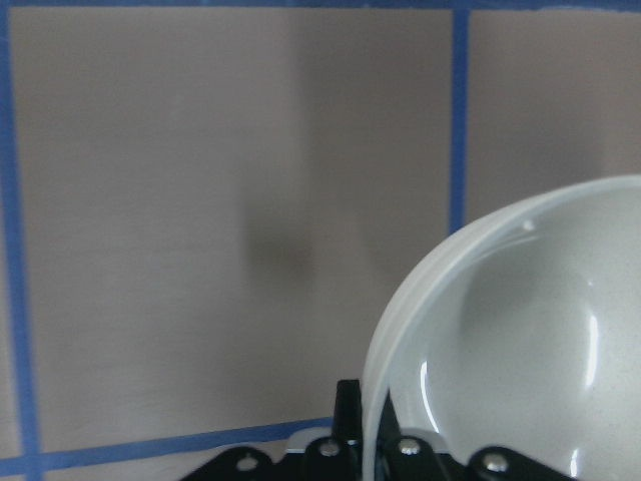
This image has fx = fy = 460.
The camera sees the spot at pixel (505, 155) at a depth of 11 inches.
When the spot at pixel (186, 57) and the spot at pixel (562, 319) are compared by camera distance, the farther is the spot at pixel (186, 57).
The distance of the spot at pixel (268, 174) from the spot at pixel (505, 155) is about 6 inches.
